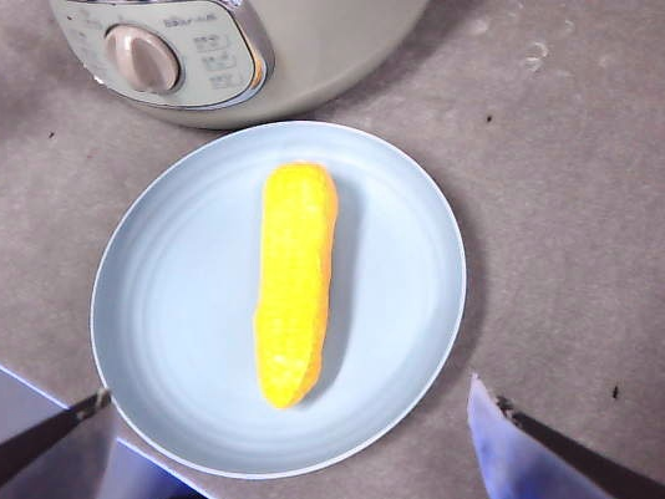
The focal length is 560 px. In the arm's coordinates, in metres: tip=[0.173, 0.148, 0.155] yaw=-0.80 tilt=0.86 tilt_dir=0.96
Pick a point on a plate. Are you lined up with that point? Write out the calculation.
Plate: at (173, 310)
Going straight down, the gripper lands at: (361, 492)
Error right in the image: about -0.101 m
Error up in the image: about 0.100 m
Image right, in the arm's axes = (cos(yaw), sin(yaw)) = (cos(-0.80), sin(-0.80)) = (0.697, -0.717)
Image up, in the arm's axes = (-sin(yaw), cos(yaw)) = (0.717, 0.697)
Move = error right * image right + error up * image up = -0.101 * (0.697, -0.717) + 0.100 * (0.717, 0.697) = (0.001, 0.142) m
Goal = tip + move = (0.173, 0.148) + (0.001, 0.142) = (0.174, 0.290) m
Length of the move = sqrt(0.001^2 + 0.142^2) = 0.142 m
Lined up (within 0.02 m)? 0.142 >= 0.02, so no
